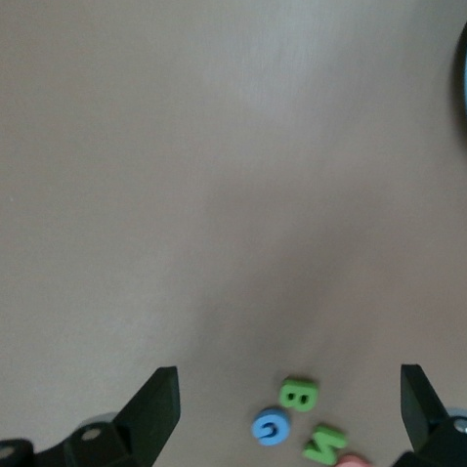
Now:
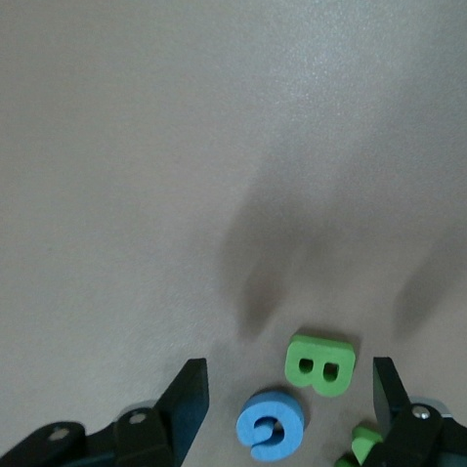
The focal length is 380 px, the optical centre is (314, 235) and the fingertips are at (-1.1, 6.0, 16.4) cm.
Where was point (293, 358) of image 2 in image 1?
[285, 393]
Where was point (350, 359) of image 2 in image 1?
[314, 392]
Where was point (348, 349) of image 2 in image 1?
[313, 387]
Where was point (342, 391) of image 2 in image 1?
[309, 408]
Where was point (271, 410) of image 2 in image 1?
[271, 419]
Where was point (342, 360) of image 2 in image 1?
[310, 393]
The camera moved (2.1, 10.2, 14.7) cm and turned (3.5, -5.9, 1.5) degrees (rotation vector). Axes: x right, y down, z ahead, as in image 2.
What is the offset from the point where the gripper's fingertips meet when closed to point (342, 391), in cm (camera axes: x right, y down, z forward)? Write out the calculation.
In image 1: (309, 408)
Lens distortion: too large to triangulate
Depth by eye ~ 17.6 cm
Right of the camera = (x - centre x) * depth / focal length = (342 - 314) * 17.6 / 380 = 1.3 cm
Down from the camera = (y - centre y) * depth / focal length = (391 - 235) * 17.6 / 380 = 7.2 cm
From the fingertips = (right, down, depth) - fingertips = (1.3, 7.2, 17.6) - (-1.1, 6.0, 16.4) = (2.4, 1.2, 1.2) cm
Between the fingers? maybe
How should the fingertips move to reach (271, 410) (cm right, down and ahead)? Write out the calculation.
In image 1: (271, 419)
Lens distortion: small
Corrected for the turn = (271, 419) rotated by (-3.5, 5.9, -1.5) degrees = (315, 448)
Parallax in x = 315 - 271 = 44 px
Pixels from centre = 315 - 314 = 1 px
Depth = (focal length * move right - pixels from centre * move ahead) / parallax = (380 * 2.1 - 1 * 14.7) / 44 = (798 - 14.7) / 44 = 783.3 / 44 = 17.8 cm
Right of the camera = (x - centre x) * depth / focal length = (271 - 314) * 17.8 / 380 = -2.0 cm
Down from the camera = (y - centre y) * depth / focal length = (410 - 235) * 17.8 / 380 = 8.2 cm
From the fingertips = (right, down, depth) - fingertips = (-2.0, 8.2, 17.8) - (-1.1, 6.0, 16.4) = (-0.9, 2.2, 1.4) cm
Between the fingers? no
